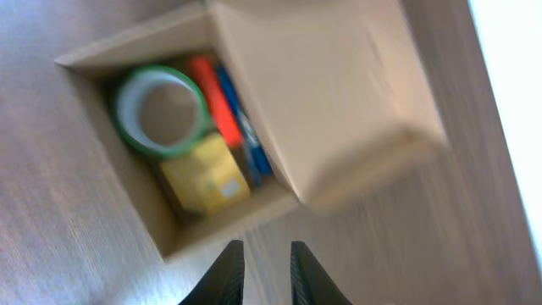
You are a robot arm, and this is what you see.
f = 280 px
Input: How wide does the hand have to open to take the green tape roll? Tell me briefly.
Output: A grasp on the green tape roll requires a jaw opening of about 91 millimetres.
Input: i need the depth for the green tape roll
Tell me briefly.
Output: Looking through the camera, the green tape roll is about 282 millimetres away.
